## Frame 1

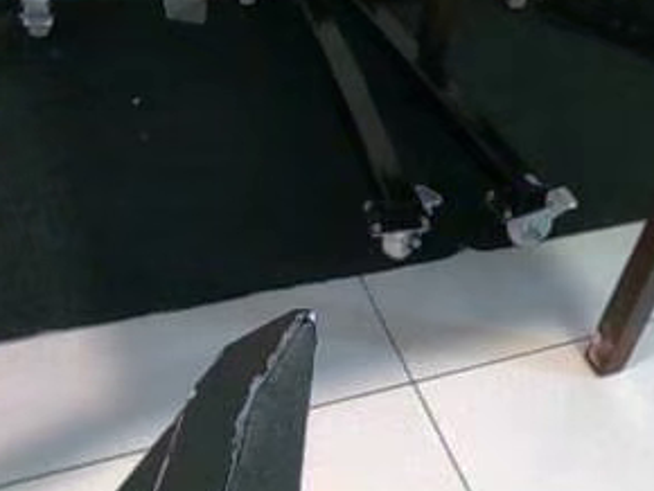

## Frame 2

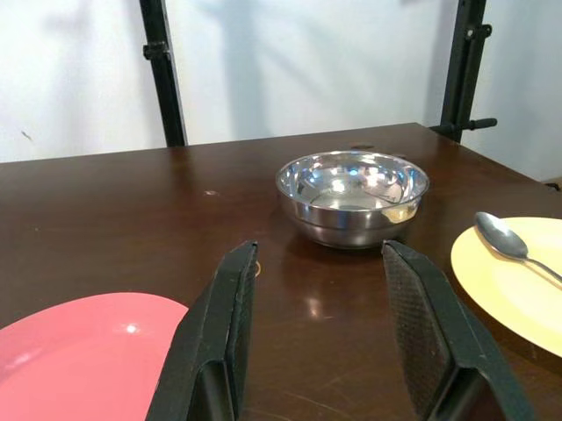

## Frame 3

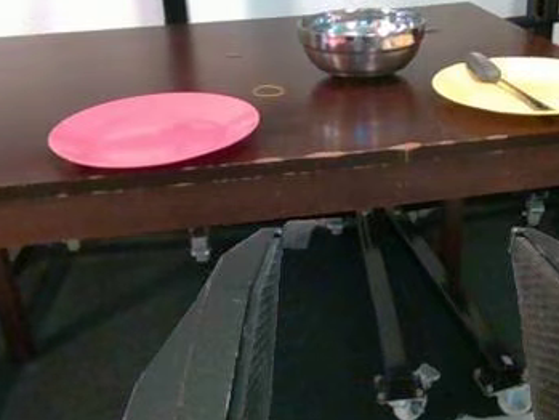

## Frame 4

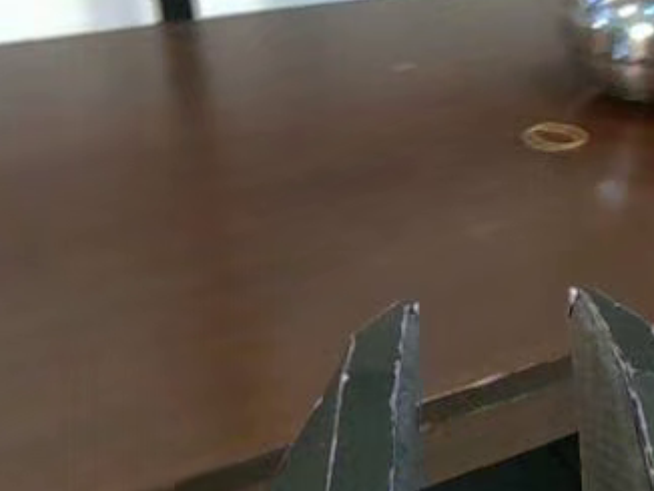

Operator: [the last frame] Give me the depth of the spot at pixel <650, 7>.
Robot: 0.616 metres.
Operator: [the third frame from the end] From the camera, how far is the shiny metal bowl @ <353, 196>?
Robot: 0.415 metres.
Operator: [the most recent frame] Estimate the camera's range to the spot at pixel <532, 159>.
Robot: 0.522 metres.
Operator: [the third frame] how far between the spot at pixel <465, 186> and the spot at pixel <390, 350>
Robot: 0.525 metres.
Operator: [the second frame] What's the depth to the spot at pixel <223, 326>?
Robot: 0.072 metres.
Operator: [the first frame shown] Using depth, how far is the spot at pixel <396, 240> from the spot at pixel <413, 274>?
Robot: 0.065 metres.
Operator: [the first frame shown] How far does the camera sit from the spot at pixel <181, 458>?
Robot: 0.084 metres.
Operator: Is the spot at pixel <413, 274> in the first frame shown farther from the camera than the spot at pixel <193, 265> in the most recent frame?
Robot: Yes.
